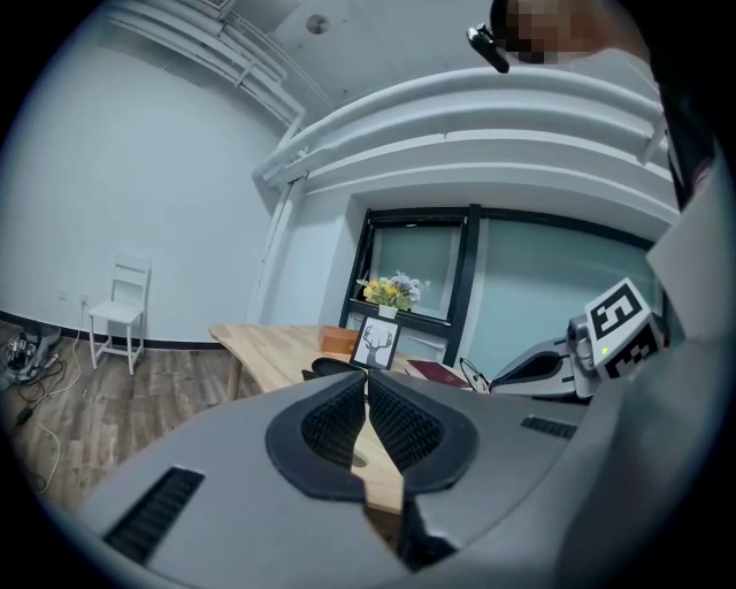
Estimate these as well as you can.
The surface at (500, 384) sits 0.5 ft from the camera.
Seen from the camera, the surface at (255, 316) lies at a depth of 4.9 ft.
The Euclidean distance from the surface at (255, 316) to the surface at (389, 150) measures 6.0 ft.
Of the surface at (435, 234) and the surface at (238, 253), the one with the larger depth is the surface at (238, 253).
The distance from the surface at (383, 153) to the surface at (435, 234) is 2.5 ft.
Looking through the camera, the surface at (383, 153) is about 3.5 ft away.
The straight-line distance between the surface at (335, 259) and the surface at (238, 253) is 3.8 ft.
